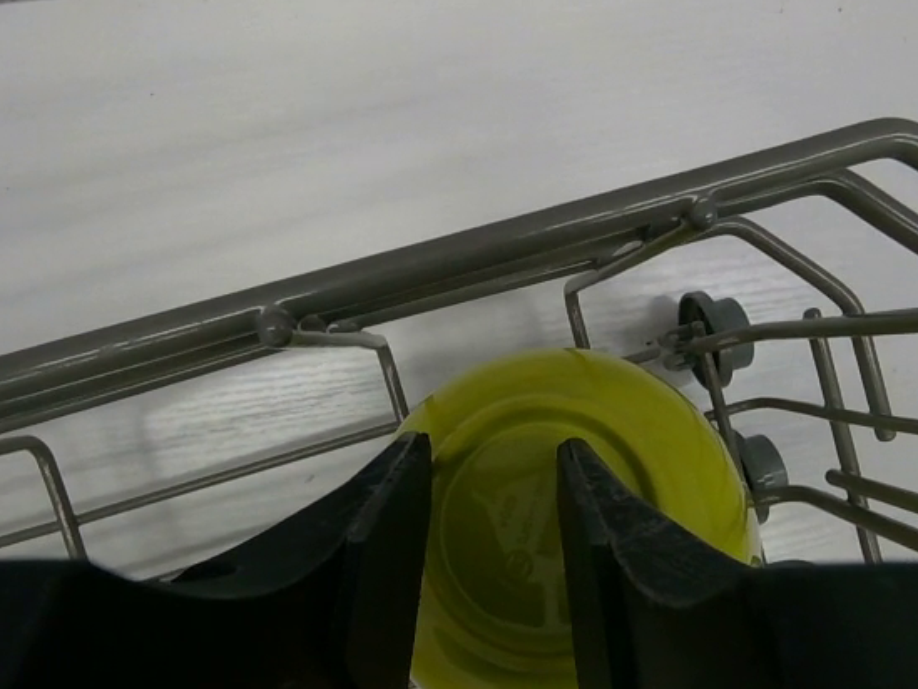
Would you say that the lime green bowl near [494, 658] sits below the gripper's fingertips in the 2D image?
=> Yes
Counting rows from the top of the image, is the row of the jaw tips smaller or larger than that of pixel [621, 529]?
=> Smaller
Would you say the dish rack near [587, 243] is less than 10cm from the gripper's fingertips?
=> Yes
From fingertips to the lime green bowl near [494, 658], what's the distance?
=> 4.6cm
